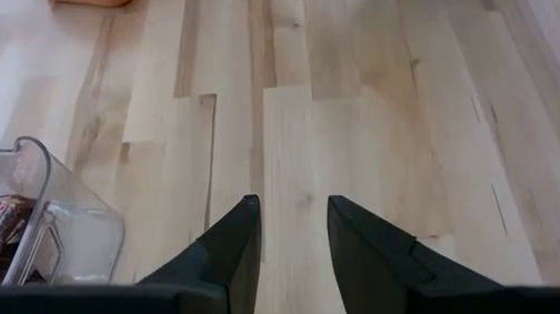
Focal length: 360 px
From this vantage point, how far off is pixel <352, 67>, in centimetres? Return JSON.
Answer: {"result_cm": 32.8}
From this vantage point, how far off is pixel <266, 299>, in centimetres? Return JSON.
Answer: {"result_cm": 24.9}
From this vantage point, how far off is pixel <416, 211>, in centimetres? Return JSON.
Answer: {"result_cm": 26.4}
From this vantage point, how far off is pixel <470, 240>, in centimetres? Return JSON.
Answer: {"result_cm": 25.1}
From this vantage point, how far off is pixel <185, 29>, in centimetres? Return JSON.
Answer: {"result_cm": 37.6}
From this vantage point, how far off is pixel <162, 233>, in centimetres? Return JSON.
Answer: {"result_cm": 27.9}
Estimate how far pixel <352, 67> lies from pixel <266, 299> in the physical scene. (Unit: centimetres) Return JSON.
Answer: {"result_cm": 21.0}
